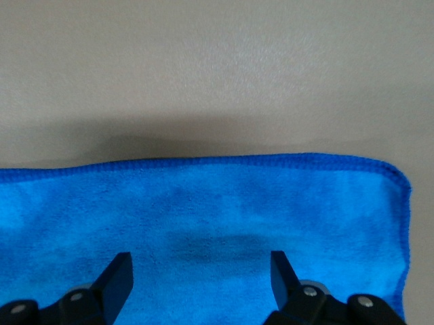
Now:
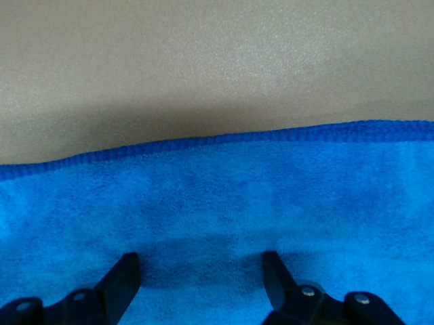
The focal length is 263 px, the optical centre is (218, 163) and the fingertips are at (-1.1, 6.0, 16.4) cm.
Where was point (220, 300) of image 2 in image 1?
[195, 288]
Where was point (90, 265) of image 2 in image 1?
[86, 254]
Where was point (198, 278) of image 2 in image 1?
[177, 270]
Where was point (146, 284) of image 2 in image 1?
[135, 271]
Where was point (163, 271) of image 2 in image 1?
[149, 261]
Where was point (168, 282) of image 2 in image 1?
[152, 271]
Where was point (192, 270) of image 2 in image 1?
[173, 262]
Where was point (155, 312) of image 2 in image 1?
[141, 294]
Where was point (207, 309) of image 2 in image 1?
[183, 296]
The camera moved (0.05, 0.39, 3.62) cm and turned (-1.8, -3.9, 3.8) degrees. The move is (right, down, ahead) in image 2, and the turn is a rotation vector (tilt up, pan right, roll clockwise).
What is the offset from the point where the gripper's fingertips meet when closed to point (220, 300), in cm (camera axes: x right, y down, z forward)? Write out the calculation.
In image 1: (195, 288)
Lens distortion: small
Corrected for the turn = (195, 288) rotated by (1.8, 3.9, -3.8) degrees = (221, 278)
Disparity in y = 278 − 300 = -22 px
Pixels from centre = 278 − 163 = 115 px
Depth = (focal length × move down − pixels from centre × move ahead) ÷ disparity = (263 × 0.39 − 115 × 3.62) ÷ (-22) = (102.57 − 416.3) ÷ (-22) = -313.73 ÷ (-22) = 14.3 cm
Right of the camera = (x − centre x) × depth ÷ focal length = (220 − 218) × 14.3 ÷ 263 = 0.1 cm
Down from the camera = (y − centre y) × depth ÷ focal length = (300 − 163) × 14.3 ÷ 263 = 7.4 cm
From the fingertips = (right, down, depth) − fingertips = (0.1, 7.4, 14.3) − (-1.1, 6.0, 16.4) = (1.2, 1.4, -2.1) cm
Between the fingers? maybe
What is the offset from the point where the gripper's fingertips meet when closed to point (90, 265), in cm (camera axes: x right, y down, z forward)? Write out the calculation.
In image 1: (86, 254)
Lens distortion: small
Corrected for the turn = (86, 254) rotated by (1.8, 3.9, -3.8) degrees = (115, 250)
Disparity in x = 115 − 90 = 25 px
Pixels from centre = 115 − 218 = -103 px
Depth = (focal length × move right − pixels from centre × move ahead) ÷ disparity = (263 × 0.05 − (-103) × 3.62) ÷ 25 = (13.15 − (-372.86)) ÷ 25 = 386.01 ÷ 25 = 15.4 cm
Right of the camera ≈ -7.6 cm
Down from the camera ≈ 6.1 cm
From the fingertips = (right, down, depth) − fingertips = (-7.6, 6.1, 15.4) − (-1.1, 6.0, 16.4) = (-6.5, 0.1, -1.0) cm
Between the fingers? no
